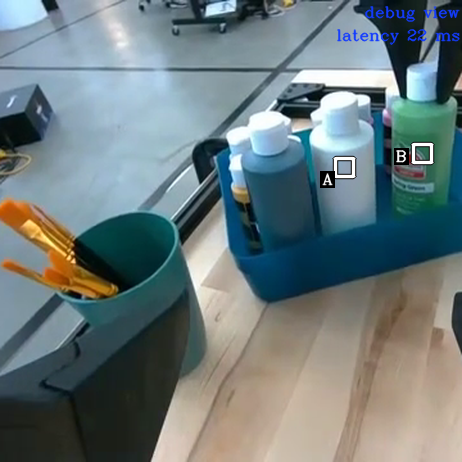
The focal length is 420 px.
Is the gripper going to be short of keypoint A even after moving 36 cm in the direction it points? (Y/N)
N
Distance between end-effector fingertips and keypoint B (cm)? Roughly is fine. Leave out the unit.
25
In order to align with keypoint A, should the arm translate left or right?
right
